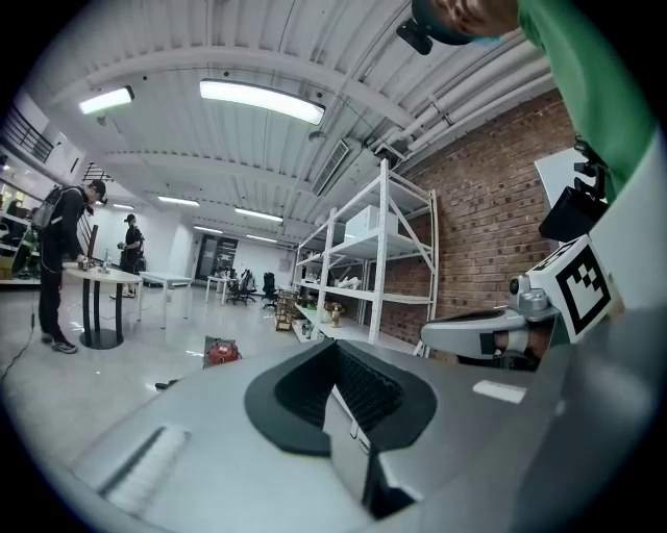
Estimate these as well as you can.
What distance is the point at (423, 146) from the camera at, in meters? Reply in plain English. The depth is 1.19 meters.
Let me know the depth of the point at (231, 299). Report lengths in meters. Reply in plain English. Somewhere near 4.64 meters.
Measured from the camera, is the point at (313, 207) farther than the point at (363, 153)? Yes.
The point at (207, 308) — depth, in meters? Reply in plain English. About 3.17 meters.
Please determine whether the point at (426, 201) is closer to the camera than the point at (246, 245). Yes.
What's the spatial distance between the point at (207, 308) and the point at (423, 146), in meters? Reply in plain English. The distance is about 4.96 meters.
